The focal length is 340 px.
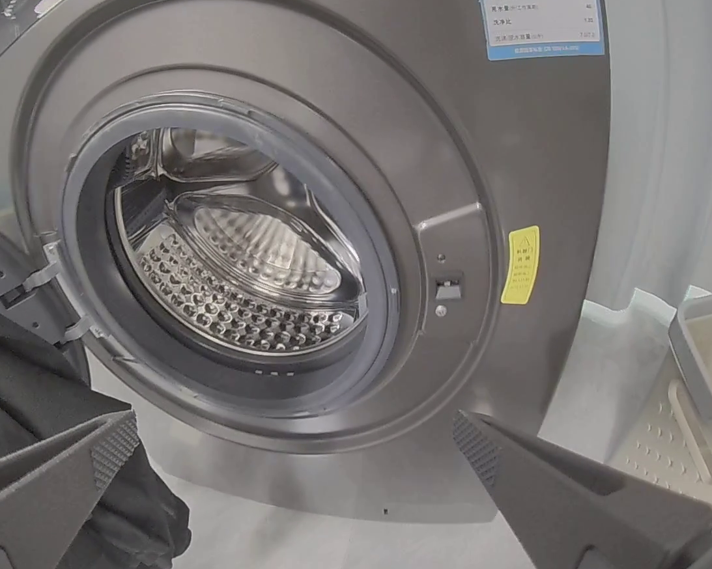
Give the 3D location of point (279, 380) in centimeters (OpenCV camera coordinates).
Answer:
(-8.3, 11.0, 37.2)

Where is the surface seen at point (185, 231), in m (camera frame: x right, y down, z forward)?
(-0.311, -0.095, 0.560)

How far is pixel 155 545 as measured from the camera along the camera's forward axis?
0.672ft

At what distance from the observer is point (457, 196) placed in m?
0.19

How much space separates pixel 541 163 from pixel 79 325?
0.45 m

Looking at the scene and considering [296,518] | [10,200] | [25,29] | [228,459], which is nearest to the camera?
[25,29]

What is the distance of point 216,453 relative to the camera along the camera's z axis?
1.407 ft

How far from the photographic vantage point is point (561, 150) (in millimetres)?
166

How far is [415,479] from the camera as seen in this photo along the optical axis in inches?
15.01

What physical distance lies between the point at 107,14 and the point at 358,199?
8.06 inches

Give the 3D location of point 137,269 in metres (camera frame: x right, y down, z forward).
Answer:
(-0.262, -0.013, 0.353)

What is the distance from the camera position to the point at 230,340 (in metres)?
0.42

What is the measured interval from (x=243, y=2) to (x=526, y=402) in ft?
1.17

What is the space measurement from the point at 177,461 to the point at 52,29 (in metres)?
0.60

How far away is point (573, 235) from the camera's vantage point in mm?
192

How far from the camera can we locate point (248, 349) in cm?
41.2

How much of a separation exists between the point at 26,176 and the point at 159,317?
0.22 meters

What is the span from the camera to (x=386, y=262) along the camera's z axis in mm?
221

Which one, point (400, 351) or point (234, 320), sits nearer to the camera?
point (400, 351)

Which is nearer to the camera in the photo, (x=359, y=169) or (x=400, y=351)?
(x=359, y=169)

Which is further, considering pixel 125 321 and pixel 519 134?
pixel 125 321

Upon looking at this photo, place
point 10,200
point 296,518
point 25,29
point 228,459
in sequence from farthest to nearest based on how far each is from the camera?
point 296,518
point 228,459
point 10,200
point 25,29

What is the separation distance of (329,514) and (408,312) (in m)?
0.43
